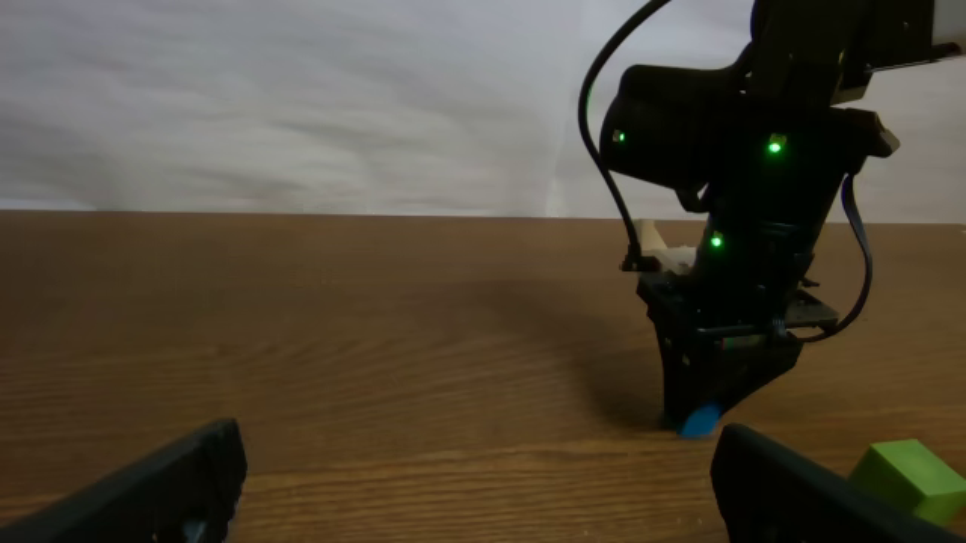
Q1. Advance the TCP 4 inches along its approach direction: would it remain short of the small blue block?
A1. Yes

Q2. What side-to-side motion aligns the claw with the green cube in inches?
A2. Right by 7.3 inches

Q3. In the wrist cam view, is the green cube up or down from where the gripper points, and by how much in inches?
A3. Down by 4.1 inches

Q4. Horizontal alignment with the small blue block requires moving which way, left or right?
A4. Right

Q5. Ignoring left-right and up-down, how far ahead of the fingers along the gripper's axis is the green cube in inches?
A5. ~3.8 inches

